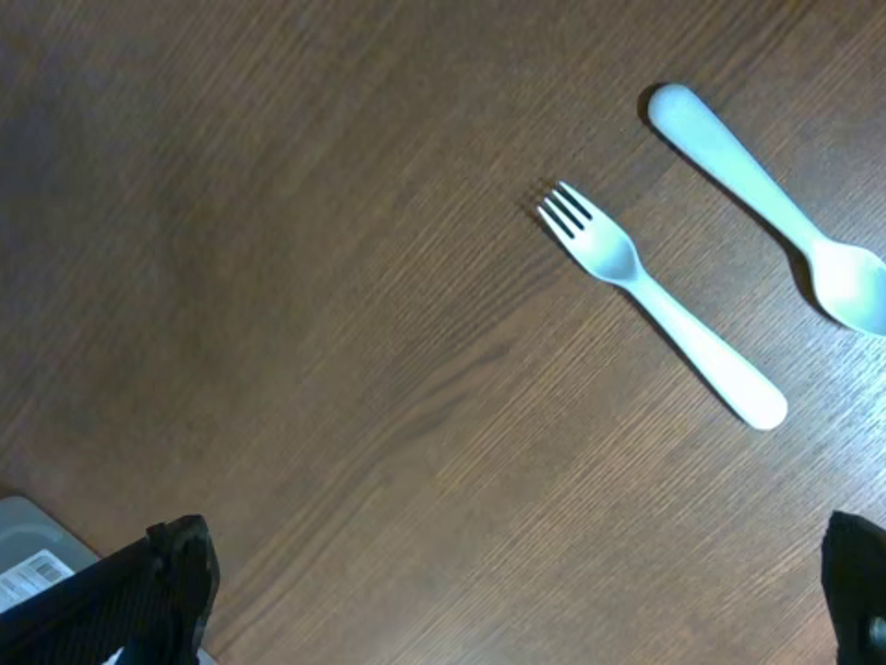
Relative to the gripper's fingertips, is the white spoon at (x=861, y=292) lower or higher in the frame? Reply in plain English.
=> In the frame, the white spoon at (x=861, y=292) appears higher than the gripper's fingertips.
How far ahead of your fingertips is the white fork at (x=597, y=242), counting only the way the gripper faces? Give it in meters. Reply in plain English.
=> In the gripper's forward direction, the gap from the tips to the white fork at (x=597, y=242) measures 0.211 meters.
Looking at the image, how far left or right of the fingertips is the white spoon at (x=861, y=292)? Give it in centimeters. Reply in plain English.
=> Lining my fingers up with the white spoon at (x=861, y=292) takes a sideways move of 16.8 centimeters right.
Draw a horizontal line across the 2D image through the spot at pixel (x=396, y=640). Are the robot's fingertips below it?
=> No.
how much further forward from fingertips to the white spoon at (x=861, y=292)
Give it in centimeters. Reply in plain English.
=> The forward offset of the white spoon at (x=861, y=292) from the gripper's fingertips along the gripper's axis is 19.4 centimeters.
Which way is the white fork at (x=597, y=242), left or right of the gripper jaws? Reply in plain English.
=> Relative to the end effector, the white fork at (x=597, y=242) falls on the right.
